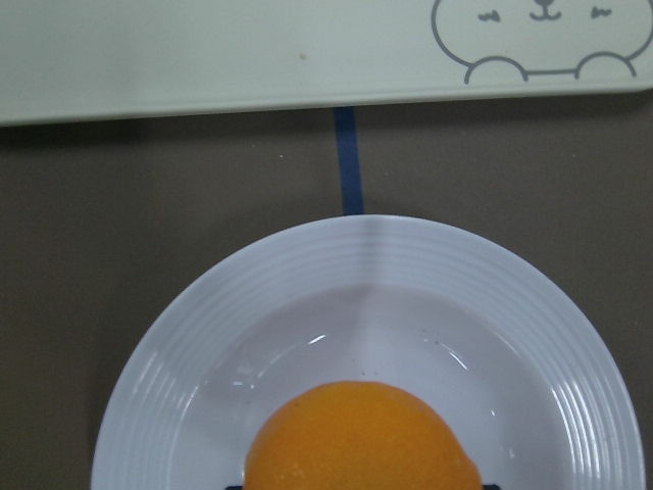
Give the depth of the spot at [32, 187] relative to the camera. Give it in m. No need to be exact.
Approximately 0.23 meters.
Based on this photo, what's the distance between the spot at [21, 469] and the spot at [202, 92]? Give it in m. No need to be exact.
Approximately 0.20 meters.
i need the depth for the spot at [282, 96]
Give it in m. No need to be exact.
Approximately 0.23 meters.
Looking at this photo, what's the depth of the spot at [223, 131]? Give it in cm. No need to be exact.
Approximately 23 centimeters.
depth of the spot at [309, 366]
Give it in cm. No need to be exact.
Approximately 21 centimeters.
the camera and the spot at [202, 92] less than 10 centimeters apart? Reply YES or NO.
NO.
